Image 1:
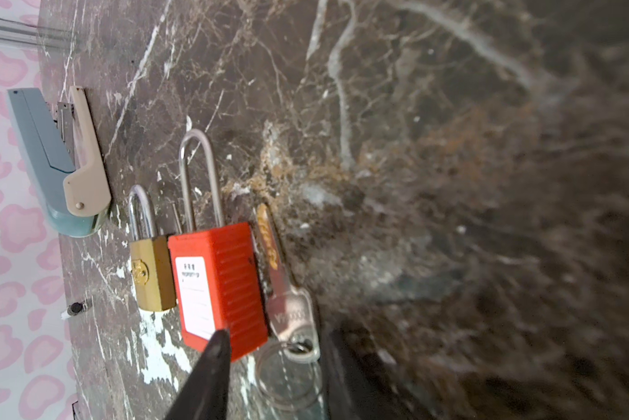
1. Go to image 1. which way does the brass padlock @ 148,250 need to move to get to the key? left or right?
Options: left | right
right
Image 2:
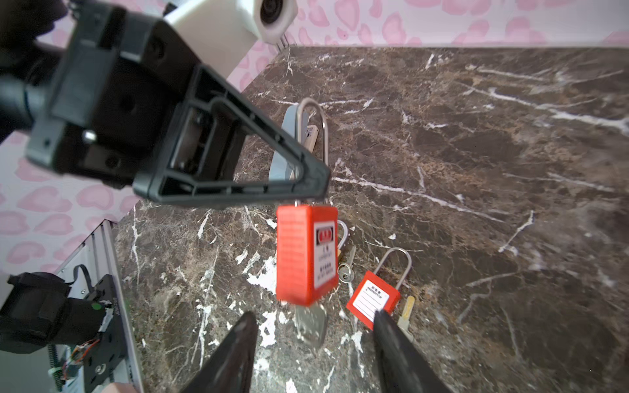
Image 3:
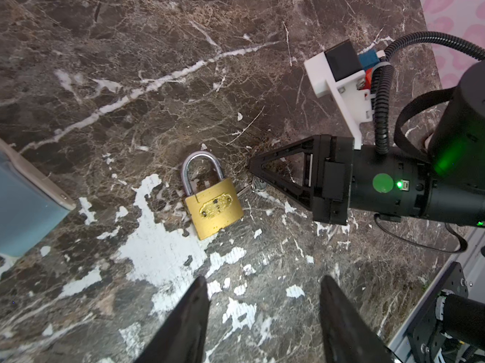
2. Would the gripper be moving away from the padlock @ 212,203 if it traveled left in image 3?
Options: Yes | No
No
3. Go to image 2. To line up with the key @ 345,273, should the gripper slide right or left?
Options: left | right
right
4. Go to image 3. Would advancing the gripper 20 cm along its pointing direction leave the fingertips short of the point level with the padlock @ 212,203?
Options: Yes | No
No
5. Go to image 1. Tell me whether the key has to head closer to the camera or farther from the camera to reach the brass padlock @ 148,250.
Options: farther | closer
farther
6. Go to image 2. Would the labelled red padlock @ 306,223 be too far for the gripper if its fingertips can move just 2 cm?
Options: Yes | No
Yes
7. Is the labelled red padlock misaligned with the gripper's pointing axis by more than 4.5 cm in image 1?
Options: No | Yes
No
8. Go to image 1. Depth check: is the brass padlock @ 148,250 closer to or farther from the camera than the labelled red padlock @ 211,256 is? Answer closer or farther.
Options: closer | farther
farther
